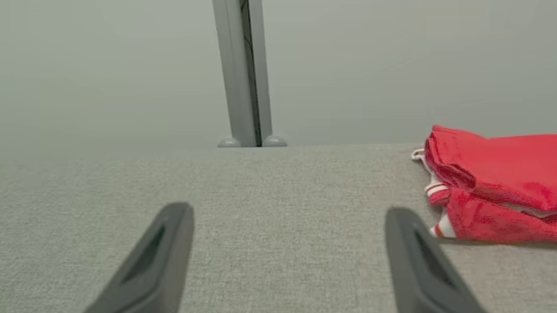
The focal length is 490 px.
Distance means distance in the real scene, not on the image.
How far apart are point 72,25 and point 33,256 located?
1.588ft

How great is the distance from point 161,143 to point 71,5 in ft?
0.744

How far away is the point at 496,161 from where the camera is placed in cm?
33.0

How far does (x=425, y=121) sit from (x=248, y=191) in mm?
423

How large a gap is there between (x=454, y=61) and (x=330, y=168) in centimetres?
35.9

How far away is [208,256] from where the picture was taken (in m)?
0.294

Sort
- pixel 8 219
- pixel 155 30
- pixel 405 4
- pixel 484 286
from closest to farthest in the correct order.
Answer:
1. pixel 484 286
2. pixel 8 219
3. pixel 405 4
4. pixel 155 30

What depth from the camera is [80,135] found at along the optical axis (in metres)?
0.782

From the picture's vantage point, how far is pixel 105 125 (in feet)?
2.521

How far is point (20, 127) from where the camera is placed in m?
0.789

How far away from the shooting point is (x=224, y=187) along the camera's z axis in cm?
37.6

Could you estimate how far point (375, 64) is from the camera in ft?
2.239

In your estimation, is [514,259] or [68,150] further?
[68,150]

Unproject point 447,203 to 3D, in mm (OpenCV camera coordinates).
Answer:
(100, 28, 287)

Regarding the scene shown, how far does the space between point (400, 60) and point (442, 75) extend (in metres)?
0.063

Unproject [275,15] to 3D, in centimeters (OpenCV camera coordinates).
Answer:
(-0.4, -18.9, 67.1)

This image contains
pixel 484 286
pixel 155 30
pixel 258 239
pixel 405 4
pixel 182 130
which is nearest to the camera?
pixel 484 286

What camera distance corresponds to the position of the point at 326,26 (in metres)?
0.668

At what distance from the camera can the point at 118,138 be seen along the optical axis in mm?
776

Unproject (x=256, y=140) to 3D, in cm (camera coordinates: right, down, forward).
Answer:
(-3.4, -2.5, 77.1)

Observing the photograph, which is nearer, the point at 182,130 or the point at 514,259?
the point at 514,259

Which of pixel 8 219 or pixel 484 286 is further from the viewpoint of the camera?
pixel 8 219

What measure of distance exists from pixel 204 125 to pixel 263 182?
1.280ft
